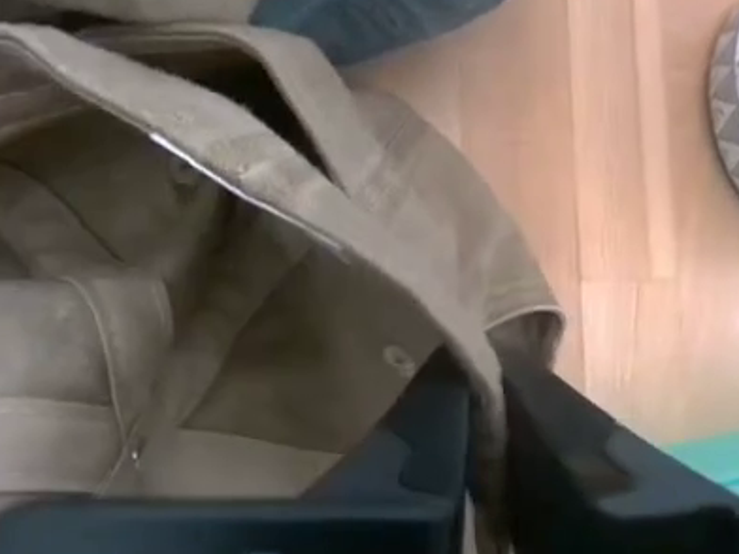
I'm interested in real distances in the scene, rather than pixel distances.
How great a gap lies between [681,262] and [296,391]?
173 mm

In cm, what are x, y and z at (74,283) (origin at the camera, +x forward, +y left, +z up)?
(12.4, 5.8, -0.1)

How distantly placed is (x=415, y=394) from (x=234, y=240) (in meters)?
0.095

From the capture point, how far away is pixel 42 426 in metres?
0.114

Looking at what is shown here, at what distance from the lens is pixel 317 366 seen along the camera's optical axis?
0.542ft

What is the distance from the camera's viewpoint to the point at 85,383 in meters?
0.119

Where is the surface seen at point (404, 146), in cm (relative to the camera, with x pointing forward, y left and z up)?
(18.3, -1.1, 3.9)

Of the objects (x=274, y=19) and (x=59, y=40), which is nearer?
(x=59, y=40)

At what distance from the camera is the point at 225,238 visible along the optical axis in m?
0.164

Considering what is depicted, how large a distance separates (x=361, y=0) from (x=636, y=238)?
0.150m

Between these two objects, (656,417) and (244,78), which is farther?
(656,417)

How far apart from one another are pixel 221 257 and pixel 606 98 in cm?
17.2

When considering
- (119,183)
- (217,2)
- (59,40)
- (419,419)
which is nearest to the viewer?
(419,419)

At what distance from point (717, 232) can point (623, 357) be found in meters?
0.074

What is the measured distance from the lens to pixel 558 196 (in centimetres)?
23.2

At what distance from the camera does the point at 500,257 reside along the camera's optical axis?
0.187 metres

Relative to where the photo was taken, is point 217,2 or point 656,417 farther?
point 656,417

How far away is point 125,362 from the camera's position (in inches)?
4.91

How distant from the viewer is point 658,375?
0.770ft

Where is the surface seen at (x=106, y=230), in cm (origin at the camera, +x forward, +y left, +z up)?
(15.1, 6.3, 1.1)

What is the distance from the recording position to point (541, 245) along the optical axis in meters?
0.228

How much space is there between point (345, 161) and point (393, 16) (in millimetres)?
50

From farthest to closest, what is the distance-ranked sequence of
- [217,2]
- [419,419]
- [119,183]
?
1. [119,183]
2. [217,2]
3. [419,419]
